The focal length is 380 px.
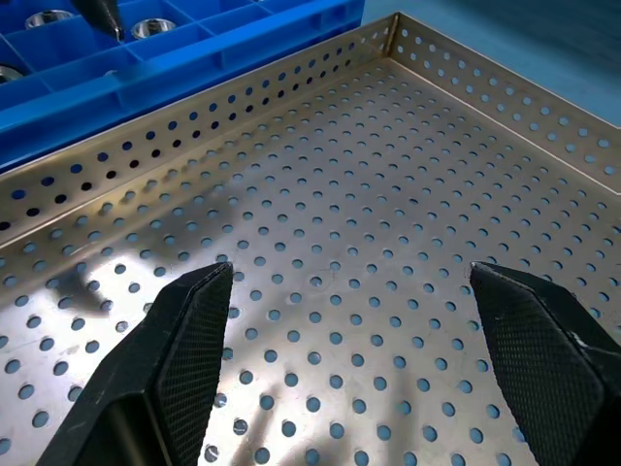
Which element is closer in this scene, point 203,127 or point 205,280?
point 205,280

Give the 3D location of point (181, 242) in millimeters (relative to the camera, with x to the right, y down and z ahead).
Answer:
(-71, 5, 224)

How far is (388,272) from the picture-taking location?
225mm

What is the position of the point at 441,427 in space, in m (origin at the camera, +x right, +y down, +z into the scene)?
(0.065, 0.092, 0.179)

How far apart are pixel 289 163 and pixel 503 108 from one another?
0.627ft

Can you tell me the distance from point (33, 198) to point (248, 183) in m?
0.12

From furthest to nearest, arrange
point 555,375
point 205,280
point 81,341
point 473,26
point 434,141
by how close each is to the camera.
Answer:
point 473,26 > point 434,141 > point 81,341 > point 205,280 > point 555,375

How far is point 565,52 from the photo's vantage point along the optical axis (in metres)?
0.39

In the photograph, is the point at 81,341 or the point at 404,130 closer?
the point at 81,341

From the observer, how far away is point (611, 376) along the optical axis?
2.26 inches

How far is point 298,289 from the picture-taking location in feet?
0.70

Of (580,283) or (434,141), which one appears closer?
(580,283)

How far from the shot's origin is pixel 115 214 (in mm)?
231

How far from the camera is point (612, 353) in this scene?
0.06 metres

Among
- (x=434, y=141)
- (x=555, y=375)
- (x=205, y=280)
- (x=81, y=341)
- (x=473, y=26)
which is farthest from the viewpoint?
(x=473, y=26)

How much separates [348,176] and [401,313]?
0.344ft

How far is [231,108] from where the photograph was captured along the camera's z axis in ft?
0.88

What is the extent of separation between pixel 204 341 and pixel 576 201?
0.983ft

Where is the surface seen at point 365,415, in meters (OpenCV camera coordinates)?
(0.029, 0.086, 0.180)

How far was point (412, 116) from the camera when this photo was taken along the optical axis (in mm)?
315

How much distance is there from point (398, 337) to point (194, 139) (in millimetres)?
183

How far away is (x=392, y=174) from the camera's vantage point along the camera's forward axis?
27.3 centimetres

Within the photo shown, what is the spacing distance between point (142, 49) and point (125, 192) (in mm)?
110
